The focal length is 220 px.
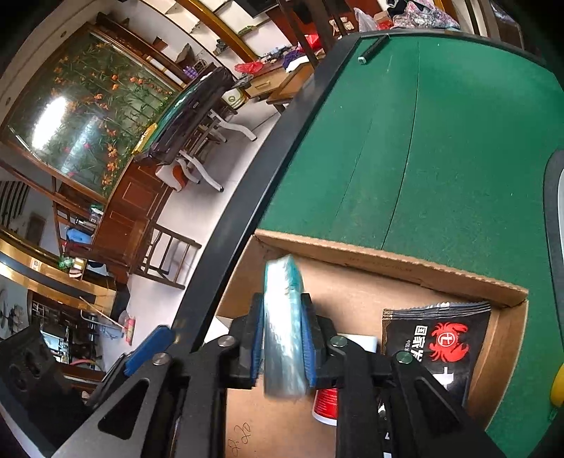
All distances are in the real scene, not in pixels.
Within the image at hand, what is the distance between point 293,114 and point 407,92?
0.537 ft

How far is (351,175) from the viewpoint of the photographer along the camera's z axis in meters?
0.187

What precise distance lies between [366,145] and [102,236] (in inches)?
110.17

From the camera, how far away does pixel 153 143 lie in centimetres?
111.6

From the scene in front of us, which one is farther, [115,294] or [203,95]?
[115,294]

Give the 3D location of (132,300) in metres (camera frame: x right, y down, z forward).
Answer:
(-1.870, 0.735, 2.258)

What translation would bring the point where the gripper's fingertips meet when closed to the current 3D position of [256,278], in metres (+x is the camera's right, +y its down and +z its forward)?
(-0.020, -0.006, 0.056)

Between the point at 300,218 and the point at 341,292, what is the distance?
0.272ft

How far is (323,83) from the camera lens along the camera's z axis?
0.875 feet

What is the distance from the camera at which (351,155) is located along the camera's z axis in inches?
7.65

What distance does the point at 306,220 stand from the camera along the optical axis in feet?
0.647

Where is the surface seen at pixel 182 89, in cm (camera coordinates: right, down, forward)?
(-134.0, -215.7, 225.1)

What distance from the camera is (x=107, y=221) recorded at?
1983mm

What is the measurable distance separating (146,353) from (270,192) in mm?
202

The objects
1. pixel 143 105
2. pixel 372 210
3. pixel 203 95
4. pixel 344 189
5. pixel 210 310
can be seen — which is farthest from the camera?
pixel 143 105

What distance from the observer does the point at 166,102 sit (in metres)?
2.206

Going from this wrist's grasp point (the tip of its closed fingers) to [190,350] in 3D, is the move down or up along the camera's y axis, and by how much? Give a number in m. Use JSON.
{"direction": "down", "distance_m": 0.084}

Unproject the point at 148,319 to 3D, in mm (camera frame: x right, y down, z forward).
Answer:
(-1329, 774, 1837)

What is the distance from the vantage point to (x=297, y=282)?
0.393 ft

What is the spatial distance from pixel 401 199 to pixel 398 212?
0.48 inches

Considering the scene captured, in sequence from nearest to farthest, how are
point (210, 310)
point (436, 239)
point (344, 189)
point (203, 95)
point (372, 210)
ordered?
point (436, 239) < point (372, 210) < point (344, 189) < point (210, 310) < point (203, 95)

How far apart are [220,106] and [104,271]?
2735mm

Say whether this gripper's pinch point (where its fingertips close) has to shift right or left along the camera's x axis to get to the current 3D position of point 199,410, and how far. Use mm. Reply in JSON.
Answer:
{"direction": "left", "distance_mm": 23}

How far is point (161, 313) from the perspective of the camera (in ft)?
5.608

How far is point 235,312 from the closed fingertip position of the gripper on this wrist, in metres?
0.062

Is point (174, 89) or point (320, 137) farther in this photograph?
point (174, 89)

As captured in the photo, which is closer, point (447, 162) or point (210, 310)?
point (447, 162)
